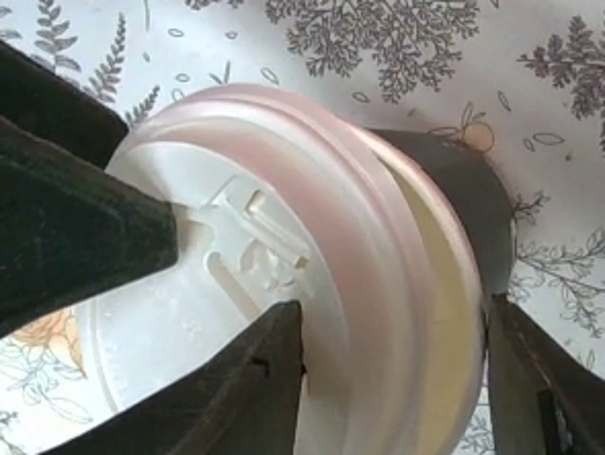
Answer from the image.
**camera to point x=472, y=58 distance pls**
Point x=472, y=58 sits about 247 mm away.

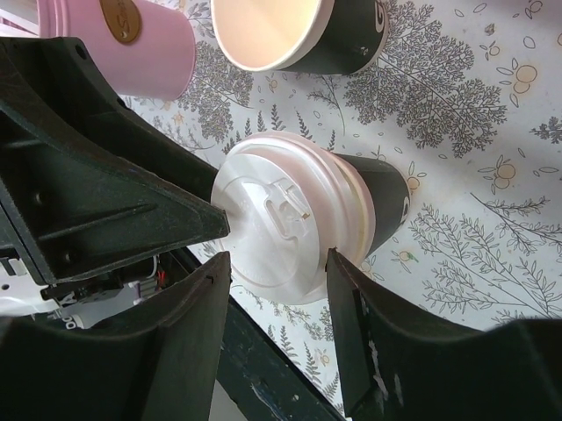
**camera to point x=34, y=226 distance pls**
Point x=34, y=226 sits about 142 mm away.

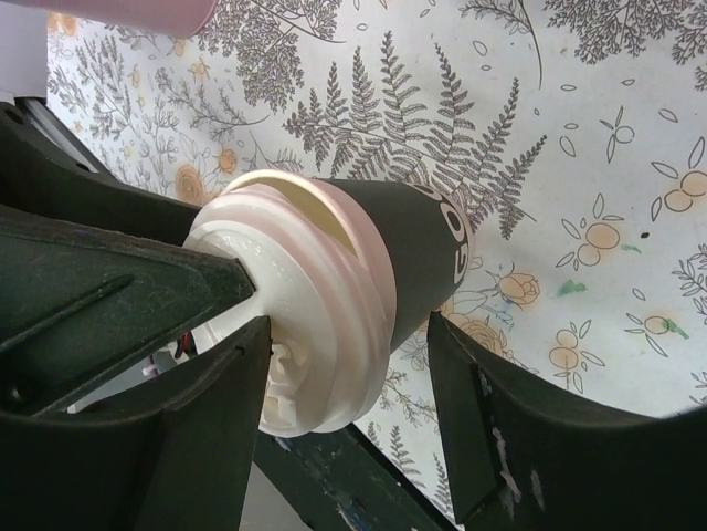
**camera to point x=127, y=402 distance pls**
Point x=127, y=402 sits about 77 mm away.

